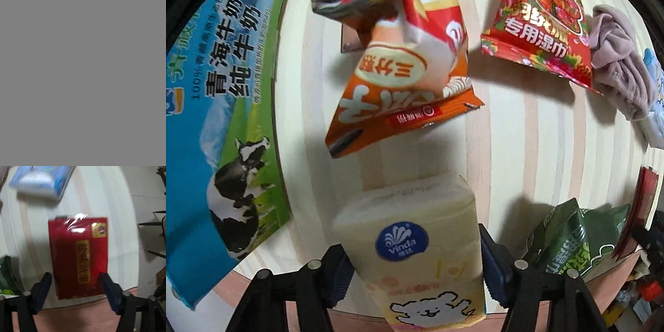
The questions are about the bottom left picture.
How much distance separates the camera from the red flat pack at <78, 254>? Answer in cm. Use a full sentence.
Along the camera's viewing axis, the red flat pack at <78, 254> is 10 centimetres out.

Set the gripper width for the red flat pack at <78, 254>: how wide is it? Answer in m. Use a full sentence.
The breadth of the red flat pack at <78, 254> is about 0.06 metres.

